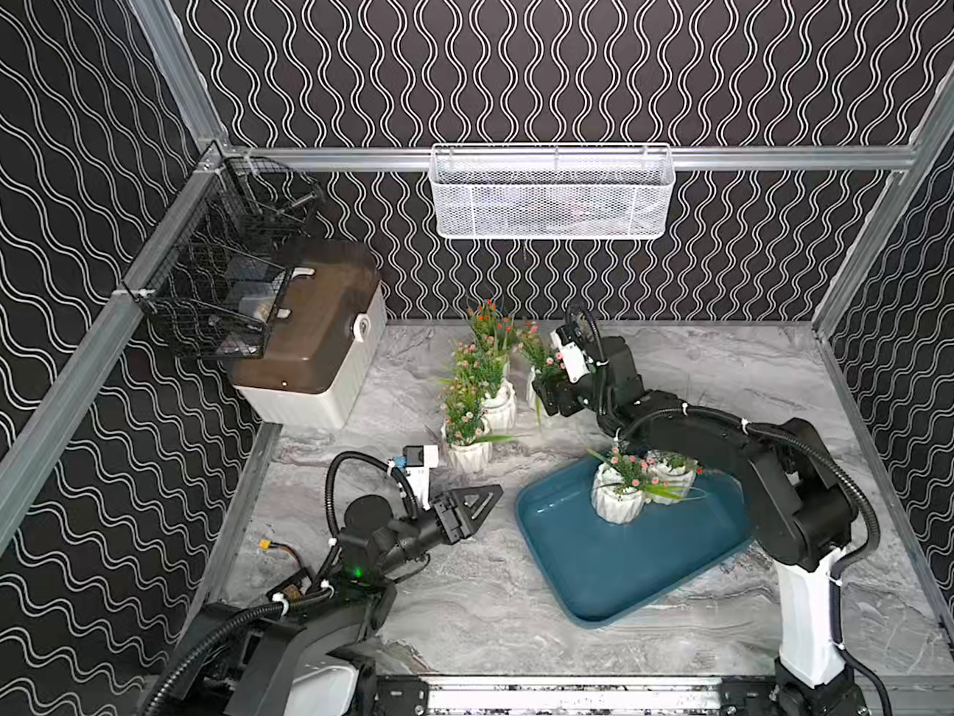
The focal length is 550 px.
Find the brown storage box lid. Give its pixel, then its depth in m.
(338, 279), 1.011 m
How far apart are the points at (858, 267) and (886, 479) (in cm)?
42.2
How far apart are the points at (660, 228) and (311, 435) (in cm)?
74.0
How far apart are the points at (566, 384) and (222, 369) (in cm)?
61.1
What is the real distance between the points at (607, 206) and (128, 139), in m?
0.718
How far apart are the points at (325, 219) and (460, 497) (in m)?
0.651
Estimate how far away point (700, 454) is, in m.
0.650
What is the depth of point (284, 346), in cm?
103.3
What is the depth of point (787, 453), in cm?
60.1
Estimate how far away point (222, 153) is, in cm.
91.7
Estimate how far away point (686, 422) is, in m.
0.682
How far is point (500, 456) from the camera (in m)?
1.018
